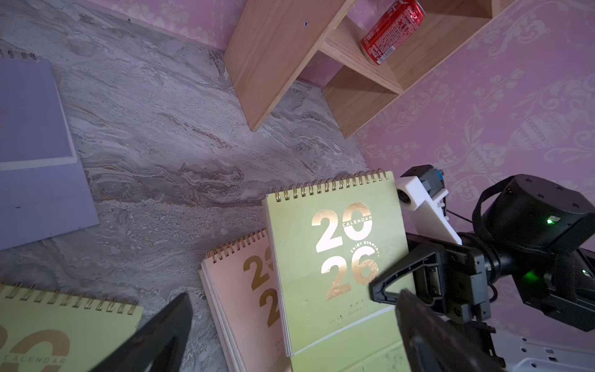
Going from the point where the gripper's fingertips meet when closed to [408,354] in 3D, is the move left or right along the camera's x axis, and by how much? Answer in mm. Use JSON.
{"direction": "right", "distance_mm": 47}

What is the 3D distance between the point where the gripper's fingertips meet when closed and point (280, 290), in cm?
9.9

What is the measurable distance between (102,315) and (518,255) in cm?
43.4

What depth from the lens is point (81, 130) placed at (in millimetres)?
259

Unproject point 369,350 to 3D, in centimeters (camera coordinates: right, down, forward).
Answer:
(7.7, 16.2, 21.5)

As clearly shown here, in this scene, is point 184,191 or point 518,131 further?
point 518,131

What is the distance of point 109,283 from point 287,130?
42.5 cm

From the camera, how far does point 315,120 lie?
645 mm

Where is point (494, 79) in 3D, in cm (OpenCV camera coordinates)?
(53.5, -26.0, 55.7)

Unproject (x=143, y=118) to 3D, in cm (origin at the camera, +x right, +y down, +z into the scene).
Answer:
(-22.9, -9.0, 31.3)

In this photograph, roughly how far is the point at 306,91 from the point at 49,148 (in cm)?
61.4

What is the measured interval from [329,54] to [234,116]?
0.217m

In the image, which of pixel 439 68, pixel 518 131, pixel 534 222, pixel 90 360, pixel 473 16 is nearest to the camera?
pixel 90 360

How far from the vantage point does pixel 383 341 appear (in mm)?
221

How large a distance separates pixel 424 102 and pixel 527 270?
0.571 m

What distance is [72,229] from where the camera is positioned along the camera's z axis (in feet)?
0.705

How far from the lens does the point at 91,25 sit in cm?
32.8

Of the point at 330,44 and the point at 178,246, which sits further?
the point at 330,44

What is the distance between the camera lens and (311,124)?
2.038 feet

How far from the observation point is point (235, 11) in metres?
0.473

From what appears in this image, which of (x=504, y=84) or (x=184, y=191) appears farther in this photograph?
(x=504, y=84)

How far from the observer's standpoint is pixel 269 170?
16.94 inches

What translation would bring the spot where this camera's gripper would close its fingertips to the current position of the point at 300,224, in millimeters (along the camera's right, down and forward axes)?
(5, -13, 103)

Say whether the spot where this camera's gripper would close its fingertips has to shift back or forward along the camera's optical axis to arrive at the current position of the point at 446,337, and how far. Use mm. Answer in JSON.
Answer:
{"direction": "back", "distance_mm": 29}

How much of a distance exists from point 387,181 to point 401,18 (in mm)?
343

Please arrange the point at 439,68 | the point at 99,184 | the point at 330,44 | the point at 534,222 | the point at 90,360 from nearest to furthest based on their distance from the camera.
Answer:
the point at 90,360, the point at 534,222, the point at 99,184, the point at 330,44, the point at 439,68

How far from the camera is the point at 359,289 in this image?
0.698 ft
